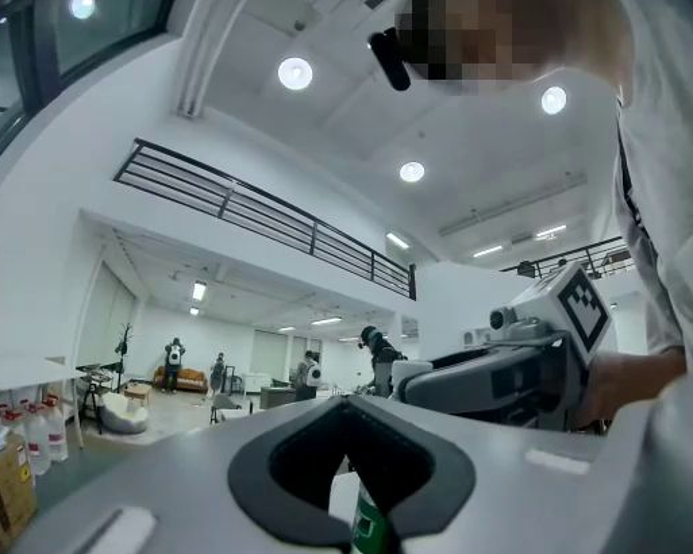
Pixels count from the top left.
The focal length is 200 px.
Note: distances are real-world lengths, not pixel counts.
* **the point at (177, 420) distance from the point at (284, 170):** 5362 millimetres
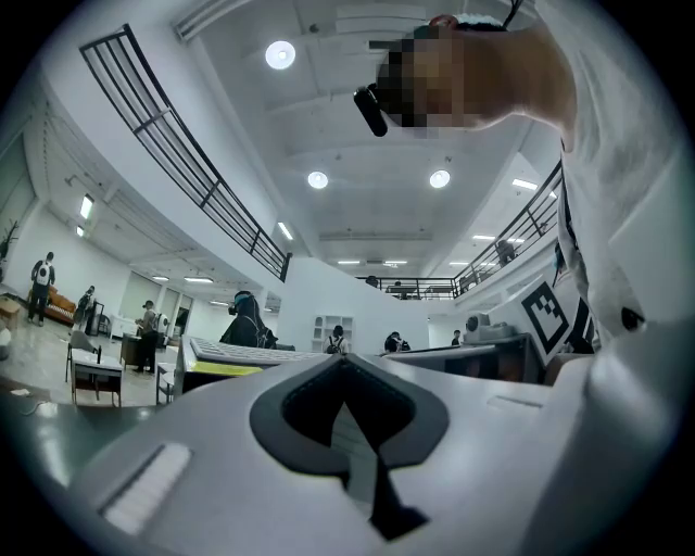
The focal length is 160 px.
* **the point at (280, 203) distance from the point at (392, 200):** 3740 millimetres
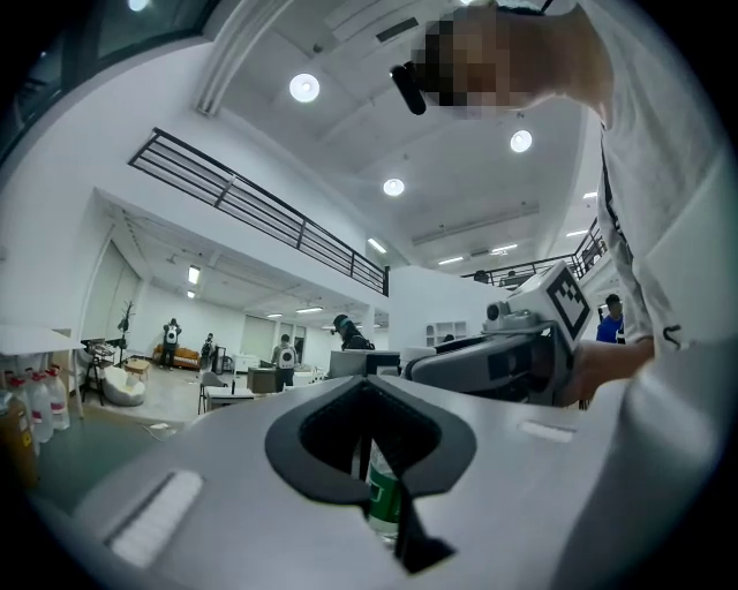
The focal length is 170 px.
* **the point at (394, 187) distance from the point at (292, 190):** 2510 millimetres
